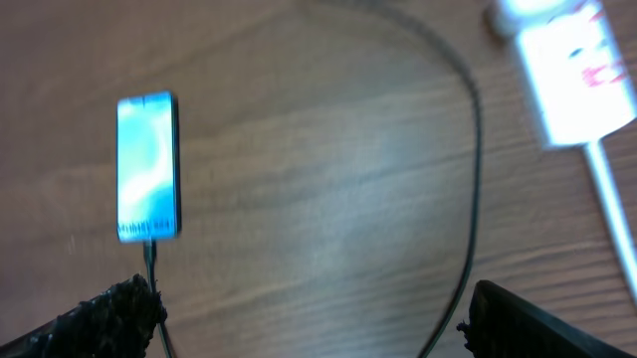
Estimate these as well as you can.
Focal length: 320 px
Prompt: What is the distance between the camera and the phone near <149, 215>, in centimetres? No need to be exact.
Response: around 34 centimetres

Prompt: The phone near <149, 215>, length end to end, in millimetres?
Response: around 162 millimetres

